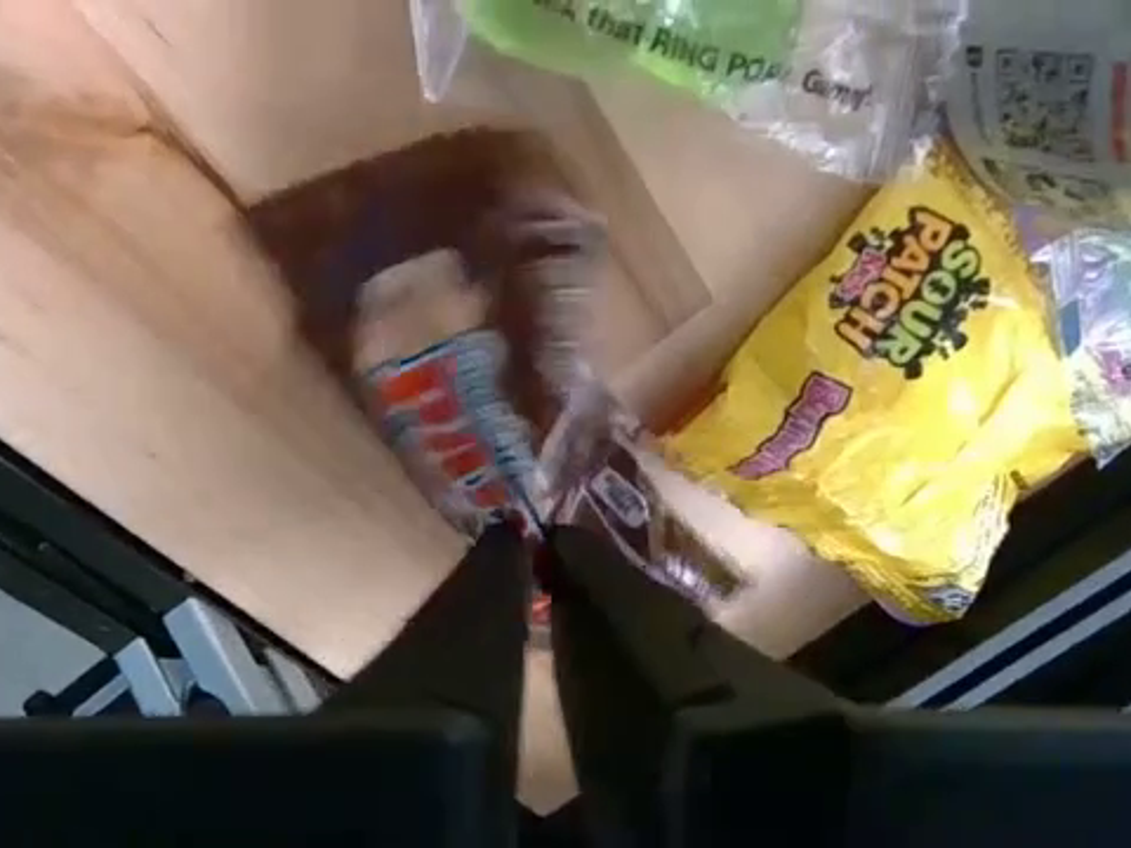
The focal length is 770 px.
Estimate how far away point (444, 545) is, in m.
0.137
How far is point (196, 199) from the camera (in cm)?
9.9
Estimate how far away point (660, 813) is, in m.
0.061
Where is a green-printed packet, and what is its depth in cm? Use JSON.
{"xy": [693, 43], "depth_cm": 9.2}
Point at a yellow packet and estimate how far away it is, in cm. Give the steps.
Pixel: (884, 413)
Edges: (801, 541), (1029, 264)
Apparent size = √((1029 − 801)² + (541 − 264)²) = 359 px
True size ≈ 5.9 cm
Distance from the camera = focal length × true size ÷ apparent size = 770 × 5.9 ÷ 359 = 12.7 cm
